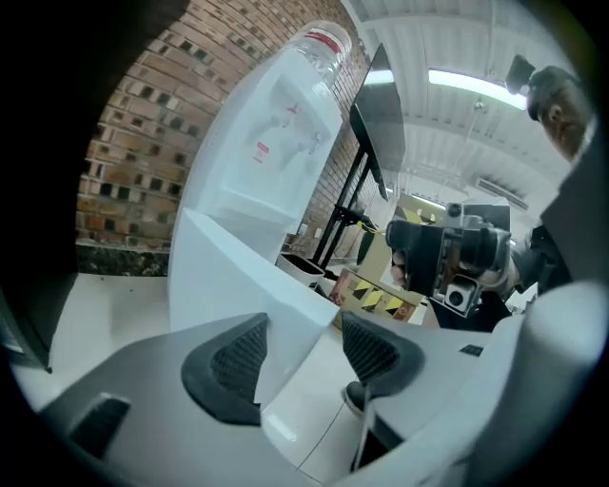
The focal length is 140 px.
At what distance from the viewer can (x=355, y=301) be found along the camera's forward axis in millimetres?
696

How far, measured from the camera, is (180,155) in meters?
0.402

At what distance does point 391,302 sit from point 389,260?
0.208 m

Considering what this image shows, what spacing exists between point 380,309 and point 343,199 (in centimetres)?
74.9

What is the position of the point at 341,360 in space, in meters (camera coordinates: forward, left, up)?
(0.502, -0.158, -0.505)

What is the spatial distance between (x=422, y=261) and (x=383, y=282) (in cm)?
57.3

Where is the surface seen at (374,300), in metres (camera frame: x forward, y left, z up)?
(0.643, -0.348, -0.290)

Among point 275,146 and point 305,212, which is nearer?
point 275,146

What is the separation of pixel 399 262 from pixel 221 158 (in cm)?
33.1

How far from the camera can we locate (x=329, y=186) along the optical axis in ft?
4.248

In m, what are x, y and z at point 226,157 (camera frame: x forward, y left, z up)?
(0.237, 0.150, 0.164)

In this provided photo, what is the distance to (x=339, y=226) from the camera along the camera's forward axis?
3.963 feet

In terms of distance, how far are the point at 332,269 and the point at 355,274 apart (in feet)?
3.764

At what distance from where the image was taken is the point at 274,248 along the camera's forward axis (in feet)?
1.605

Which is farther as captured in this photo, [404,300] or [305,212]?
[305,212]

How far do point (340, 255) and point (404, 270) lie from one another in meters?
2.148

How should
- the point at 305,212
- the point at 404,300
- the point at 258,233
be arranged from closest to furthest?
the point at 258,233, the point at 404,300, the point at 305,212

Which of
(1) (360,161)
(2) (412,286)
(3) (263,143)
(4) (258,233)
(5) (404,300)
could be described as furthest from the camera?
(1) (360,161)

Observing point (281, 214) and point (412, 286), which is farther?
point (281, 214)

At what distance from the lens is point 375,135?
0.702m

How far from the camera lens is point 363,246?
2.227 meters

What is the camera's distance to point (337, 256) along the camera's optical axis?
2138 mm

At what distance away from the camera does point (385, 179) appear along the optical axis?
1.129 metres
